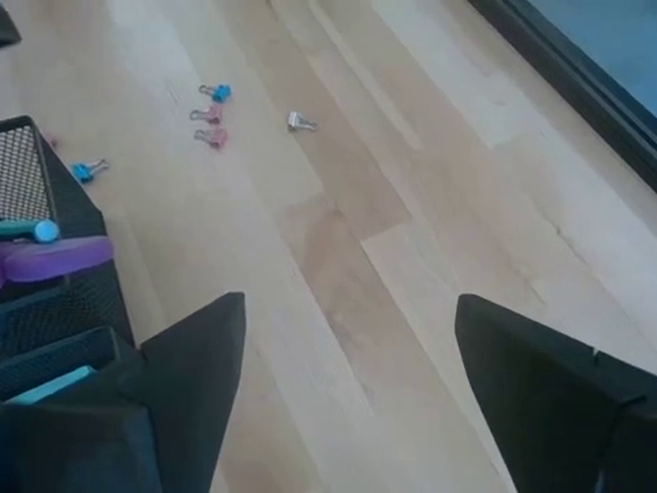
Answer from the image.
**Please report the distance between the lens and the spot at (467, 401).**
Depth: 271 mm.

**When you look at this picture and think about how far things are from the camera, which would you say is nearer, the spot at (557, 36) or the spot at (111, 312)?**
That would be the spot at (111, 312).

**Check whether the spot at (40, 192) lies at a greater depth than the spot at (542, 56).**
no

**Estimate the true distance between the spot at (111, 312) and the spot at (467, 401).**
~213 mm

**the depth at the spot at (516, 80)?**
The camera is 403 mm from the spot at (516, 80).

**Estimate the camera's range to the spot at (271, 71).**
Roughly 388 mm.

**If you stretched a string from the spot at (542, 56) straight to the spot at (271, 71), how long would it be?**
~243 mm

